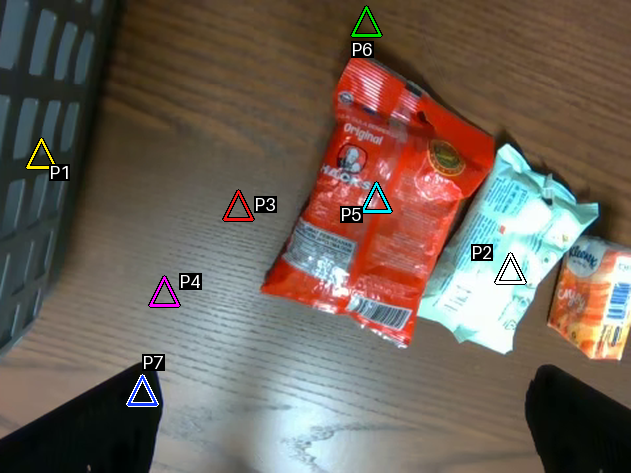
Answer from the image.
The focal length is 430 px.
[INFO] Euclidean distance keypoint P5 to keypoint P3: 3.8 in
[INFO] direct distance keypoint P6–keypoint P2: 7.4 in
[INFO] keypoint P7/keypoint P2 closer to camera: keypoint P7
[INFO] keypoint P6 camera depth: 10.6 in
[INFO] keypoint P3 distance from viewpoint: 11.6 in
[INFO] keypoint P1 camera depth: 8.2 in
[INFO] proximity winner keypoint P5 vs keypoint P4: keypoint P5
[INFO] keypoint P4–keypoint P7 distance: 8.9 in
